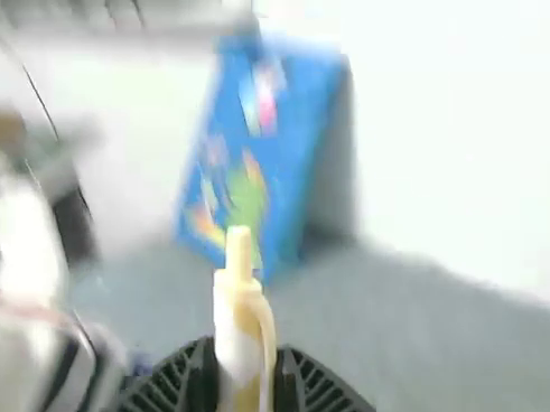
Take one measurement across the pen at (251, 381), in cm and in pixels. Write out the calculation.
Real size ≈ 1.4 cm
Edges: (218, 382), (272, 381)
Size in pixels = √((272 - 218)² + (382 - 381)²) = 54 px
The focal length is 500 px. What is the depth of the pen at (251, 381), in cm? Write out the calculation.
Depth = focal length · real size / size in pixels = 500 · 1.4 / 54 = 13.0 cm
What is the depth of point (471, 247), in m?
0.54
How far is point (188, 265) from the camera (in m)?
0.66
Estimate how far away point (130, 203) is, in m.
1.03
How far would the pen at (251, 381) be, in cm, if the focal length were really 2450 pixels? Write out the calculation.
Depth = focal length · real size / size in pixels = 2450 · 1.4 / 54 = 63.5 cm
